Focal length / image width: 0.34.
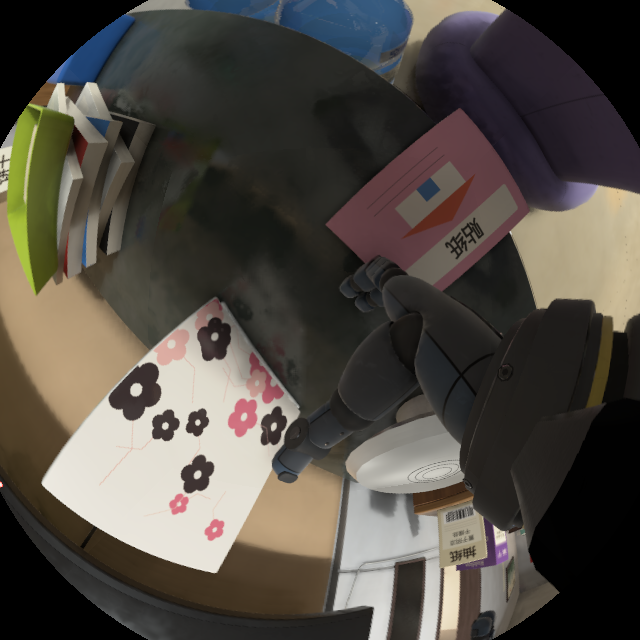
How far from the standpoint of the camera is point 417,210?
0.169m

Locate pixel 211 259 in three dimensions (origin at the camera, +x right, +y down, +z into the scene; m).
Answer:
(-0.126, -0.070, 0.227)

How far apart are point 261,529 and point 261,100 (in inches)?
25.70

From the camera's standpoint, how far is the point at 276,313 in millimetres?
250

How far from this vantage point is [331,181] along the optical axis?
17.2 cm

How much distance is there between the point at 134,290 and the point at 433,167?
43.8 cm

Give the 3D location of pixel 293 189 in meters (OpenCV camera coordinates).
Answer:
(-0.025, -0.122, 0.179)

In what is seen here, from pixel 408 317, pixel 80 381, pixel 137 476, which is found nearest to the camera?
pixel 408 317

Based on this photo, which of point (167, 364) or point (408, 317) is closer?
point (408, 317)

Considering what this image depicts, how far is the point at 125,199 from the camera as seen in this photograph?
7.27 inches

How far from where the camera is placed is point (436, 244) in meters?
0.181

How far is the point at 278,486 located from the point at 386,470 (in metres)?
0.305

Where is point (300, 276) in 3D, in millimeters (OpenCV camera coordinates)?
(-20, -45, 223)

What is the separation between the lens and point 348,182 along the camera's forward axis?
0.557 feet

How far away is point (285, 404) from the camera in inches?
12.06

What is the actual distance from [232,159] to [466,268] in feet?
0.863

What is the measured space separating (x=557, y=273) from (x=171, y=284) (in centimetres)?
105.0

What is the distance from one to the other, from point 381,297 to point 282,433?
24.1 centimetres

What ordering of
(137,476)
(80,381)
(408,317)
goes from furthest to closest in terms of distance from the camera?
(80,381) > (137,476) > (408,317)

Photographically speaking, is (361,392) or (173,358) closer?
(361,392)

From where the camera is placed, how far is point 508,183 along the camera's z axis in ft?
0.427

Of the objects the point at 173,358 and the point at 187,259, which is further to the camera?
the point at 187,259

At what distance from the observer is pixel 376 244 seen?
7.55 inches
